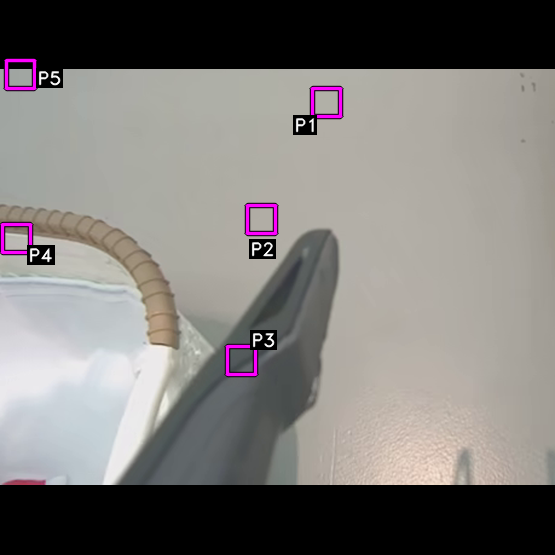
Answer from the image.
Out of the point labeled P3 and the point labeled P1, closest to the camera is the point labeled P3.
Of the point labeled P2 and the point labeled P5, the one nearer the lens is the point labeled P2.
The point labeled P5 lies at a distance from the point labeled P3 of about 54.9 centimeters.
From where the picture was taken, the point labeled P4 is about 30.7 centimeters away.
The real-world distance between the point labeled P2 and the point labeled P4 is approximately 16.7 centimeters.
